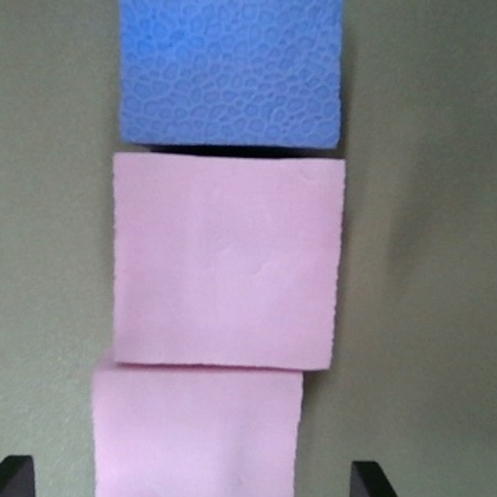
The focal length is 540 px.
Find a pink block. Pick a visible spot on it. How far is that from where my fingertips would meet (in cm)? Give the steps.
Where the fingertips would meet: pixel (193, 488), depth ≈ 16.4 cm
Pink block: pixel (227, 244), depth ≈ 14.8 cm
Ahead = object depth − fingertip depth = 14.8 − 16.4 = -1.6 cm
Right of the fingertips ≈ 1.0 cm
Down from the fingertips ≈ -7.4 cm
Distance = √(ahead² + right² + down²) = √((-1.6)² + 1.0² + (-7.4)²) = 7.6 cm
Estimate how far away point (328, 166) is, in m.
0.144
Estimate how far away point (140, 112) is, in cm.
14.1
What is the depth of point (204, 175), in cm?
14.4
